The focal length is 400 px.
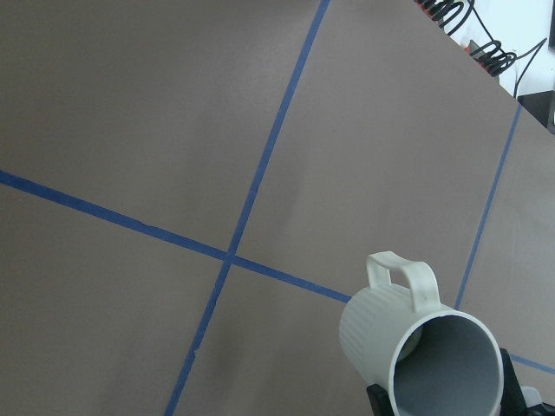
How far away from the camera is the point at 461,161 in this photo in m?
0.608

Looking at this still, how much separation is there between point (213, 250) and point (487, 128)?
1.577ft

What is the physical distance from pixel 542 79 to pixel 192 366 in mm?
928

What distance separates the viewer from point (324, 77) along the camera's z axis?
0.477 metres

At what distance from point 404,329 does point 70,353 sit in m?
0.294

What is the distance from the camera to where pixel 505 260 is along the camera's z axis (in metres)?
0.681

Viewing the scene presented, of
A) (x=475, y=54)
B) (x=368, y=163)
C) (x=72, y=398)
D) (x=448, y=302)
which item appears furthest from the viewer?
(x=475, y=54)

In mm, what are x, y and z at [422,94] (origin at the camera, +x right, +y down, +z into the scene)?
(200, -160, 558)

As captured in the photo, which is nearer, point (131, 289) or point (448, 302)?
point (131, 289)

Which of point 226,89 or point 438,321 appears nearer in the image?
point 438,321

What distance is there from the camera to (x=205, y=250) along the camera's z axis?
1.374 feet

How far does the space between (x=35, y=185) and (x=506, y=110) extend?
0.669 metres

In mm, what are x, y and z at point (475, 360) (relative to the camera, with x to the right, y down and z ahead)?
(142, 108, 288)

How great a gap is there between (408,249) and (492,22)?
52.6cm

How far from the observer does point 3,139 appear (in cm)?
32.8

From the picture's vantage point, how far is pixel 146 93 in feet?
1.247

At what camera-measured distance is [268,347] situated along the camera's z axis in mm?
464

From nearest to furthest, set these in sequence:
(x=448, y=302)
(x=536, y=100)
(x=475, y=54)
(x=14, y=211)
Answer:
1. (x=14, y=211)
2. (x=448, y=302)
3. (x=475, y=54)
4. (x=536, y=100)

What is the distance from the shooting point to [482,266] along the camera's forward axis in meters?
0.651

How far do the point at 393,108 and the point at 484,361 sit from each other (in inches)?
13.65

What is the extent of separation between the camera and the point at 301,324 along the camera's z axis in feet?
1.591

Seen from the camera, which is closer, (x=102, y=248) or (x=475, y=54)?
(x=102, y=248)

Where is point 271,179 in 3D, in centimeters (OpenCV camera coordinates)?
(-0.7, -3.4, 45.2)
